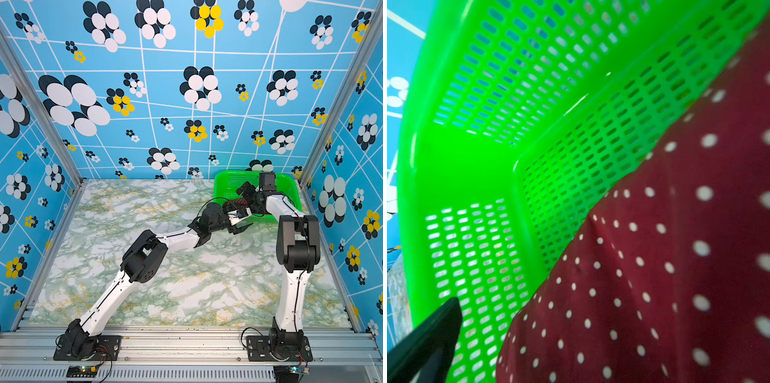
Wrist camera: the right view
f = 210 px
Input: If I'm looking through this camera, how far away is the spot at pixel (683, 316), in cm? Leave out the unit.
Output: 6.6
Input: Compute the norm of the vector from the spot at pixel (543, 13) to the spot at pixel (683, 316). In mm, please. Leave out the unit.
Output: 161
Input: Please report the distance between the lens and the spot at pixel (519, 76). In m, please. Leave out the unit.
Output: 0.159
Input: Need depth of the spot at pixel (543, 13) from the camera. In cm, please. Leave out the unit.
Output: 13.1
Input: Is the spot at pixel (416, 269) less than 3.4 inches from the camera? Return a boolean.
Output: False
